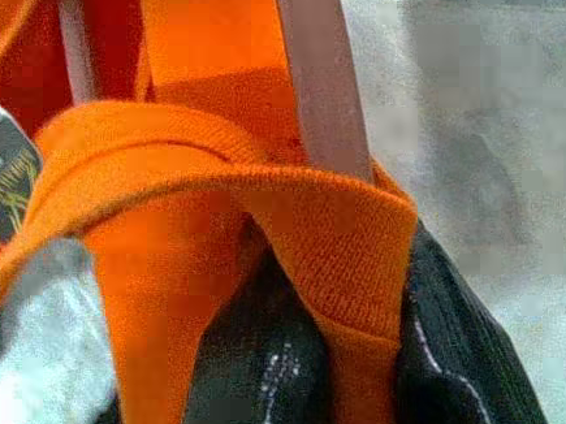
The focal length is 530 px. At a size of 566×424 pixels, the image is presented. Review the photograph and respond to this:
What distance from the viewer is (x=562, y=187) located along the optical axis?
70.9cm

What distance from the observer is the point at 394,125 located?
0.68 m

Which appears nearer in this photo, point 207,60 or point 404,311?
point 404,311

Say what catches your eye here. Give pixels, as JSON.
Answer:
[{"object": "pink hanger bar", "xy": [312, 44]}]

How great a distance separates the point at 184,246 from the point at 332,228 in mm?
36

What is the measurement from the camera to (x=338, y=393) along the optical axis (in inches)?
2.41

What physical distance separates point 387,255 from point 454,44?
70.9 centimetres

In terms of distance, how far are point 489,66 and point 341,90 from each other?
71.0 centimetres

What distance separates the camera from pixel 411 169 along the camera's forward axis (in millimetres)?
687

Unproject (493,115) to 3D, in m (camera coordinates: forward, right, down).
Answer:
(0.700, 0.284, -0.130)

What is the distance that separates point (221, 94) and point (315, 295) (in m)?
0.06

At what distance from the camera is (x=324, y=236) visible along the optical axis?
0.06 m

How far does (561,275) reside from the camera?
70.9cm

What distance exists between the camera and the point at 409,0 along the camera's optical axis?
0.69 metres

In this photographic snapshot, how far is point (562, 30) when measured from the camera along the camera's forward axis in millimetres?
715

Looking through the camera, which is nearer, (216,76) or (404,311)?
(404,311)

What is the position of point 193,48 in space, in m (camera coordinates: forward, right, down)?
(0.108, -0.018, -0.033)

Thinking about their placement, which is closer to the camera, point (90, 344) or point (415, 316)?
point (415, 316)
